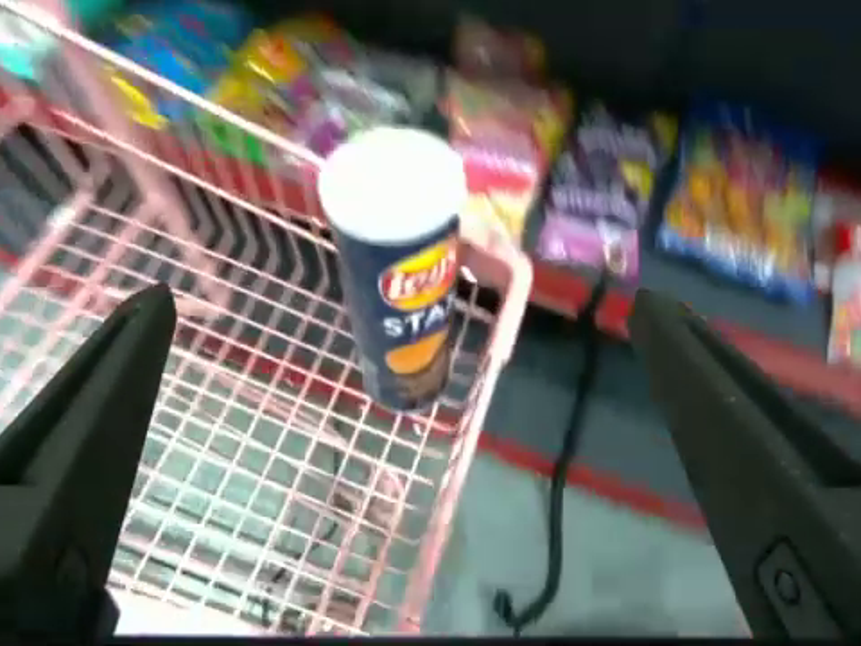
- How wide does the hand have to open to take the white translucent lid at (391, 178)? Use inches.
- around 2.8 in
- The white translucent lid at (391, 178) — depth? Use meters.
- around 0.288 m
